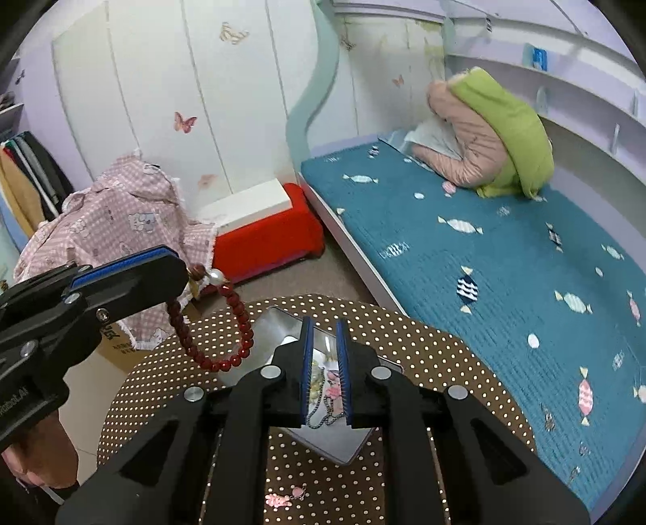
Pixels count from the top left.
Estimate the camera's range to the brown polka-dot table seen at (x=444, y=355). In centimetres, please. The brown polka-dot table seen at (x=444, y=355) sits about 24.1 centimetres away.
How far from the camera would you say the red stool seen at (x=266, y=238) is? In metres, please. The depth is 1.175 metres.
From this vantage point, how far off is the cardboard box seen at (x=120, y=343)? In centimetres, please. Around 74.0 centimetres.
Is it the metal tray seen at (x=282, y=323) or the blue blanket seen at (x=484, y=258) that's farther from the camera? My answer is the blue blanket.
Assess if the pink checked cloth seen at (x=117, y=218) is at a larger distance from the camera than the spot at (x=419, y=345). yes
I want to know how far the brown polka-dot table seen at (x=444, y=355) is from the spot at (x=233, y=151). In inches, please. Around 51.7 inches.
